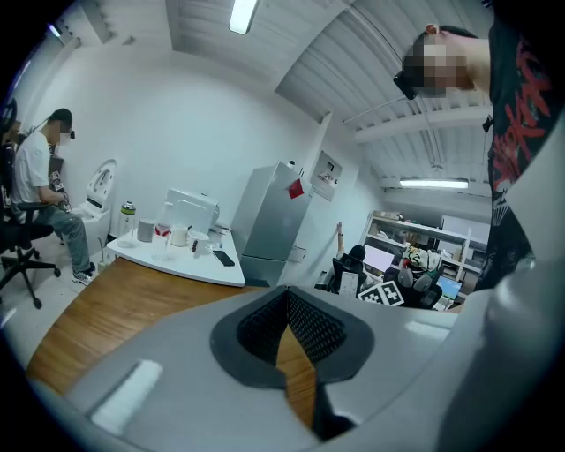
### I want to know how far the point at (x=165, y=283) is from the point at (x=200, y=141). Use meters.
1.47m

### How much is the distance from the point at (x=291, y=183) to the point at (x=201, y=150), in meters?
1.06m

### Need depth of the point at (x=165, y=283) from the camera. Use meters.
0.35m

